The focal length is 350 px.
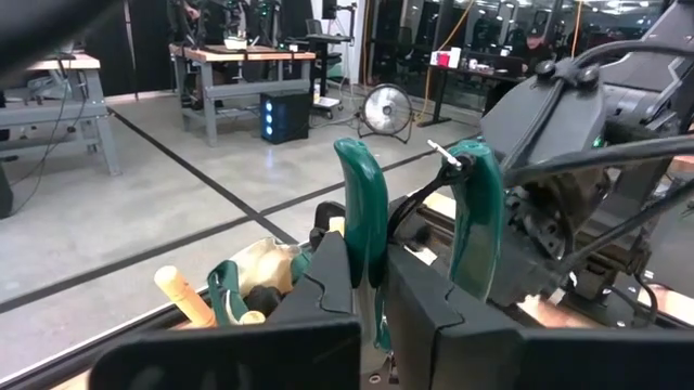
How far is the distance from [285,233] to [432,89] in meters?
3.467

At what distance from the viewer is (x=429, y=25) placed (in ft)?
15.348

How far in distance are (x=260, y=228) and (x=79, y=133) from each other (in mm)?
1680

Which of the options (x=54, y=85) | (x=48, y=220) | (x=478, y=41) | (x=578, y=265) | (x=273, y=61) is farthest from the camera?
(x=478, y=41)

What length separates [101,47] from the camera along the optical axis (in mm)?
3713

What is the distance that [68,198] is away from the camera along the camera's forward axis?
7.388ft

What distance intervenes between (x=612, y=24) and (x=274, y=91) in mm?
3448

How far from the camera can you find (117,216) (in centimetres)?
213.2

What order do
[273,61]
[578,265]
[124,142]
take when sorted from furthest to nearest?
1. [273,61]
2. [124,142]
3. [578,265]

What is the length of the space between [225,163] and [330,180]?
92.0cm

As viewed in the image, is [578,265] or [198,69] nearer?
[578,265]

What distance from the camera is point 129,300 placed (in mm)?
1565

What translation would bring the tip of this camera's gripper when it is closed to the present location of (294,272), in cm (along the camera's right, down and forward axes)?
(-6.7, 5.8, 25.8)

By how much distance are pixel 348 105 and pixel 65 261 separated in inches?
153.31

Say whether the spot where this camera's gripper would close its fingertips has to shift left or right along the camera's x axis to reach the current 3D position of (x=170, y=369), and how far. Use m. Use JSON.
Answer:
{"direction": "left", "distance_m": 0.028}

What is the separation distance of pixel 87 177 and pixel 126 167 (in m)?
0.266

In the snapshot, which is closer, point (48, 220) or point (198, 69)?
point (48, 220)

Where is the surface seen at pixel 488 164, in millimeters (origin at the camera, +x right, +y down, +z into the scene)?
(42, -10, 106)

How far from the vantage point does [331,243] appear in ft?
0.328

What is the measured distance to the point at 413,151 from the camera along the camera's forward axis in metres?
3.647

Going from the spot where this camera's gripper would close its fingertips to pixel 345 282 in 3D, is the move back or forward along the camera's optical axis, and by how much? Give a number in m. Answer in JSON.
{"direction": "back", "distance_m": 0.033}

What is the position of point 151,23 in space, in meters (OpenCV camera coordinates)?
(-2.259, -2.001, 3.971)

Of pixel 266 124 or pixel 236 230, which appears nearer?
pixel 236 230

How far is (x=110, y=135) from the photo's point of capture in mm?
2516

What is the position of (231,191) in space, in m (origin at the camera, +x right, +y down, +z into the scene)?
(-0.852, -0.053, 2.545)

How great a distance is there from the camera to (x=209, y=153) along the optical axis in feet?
10.234

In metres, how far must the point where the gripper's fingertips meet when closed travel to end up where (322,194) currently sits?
2.547
